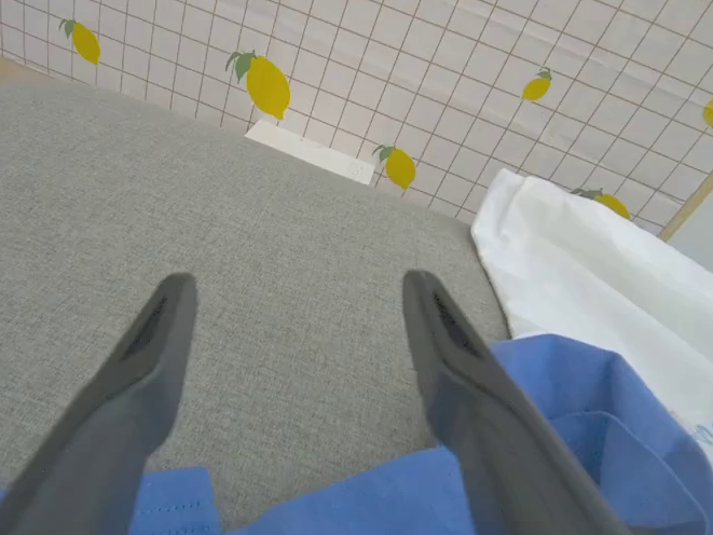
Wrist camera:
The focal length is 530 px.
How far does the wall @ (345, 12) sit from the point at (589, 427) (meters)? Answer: 0.728 metres
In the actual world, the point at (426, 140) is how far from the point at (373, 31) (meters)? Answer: 0.192 metres
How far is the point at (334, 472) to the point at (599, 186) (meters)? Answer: 0.806 metres
